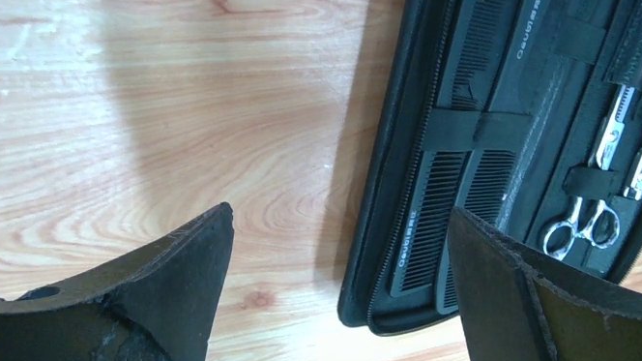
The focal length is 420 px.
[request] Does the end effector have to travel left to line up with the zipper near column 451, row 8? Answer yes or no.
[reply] No
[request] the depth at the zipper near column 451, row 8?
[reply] 16.3 centimeters
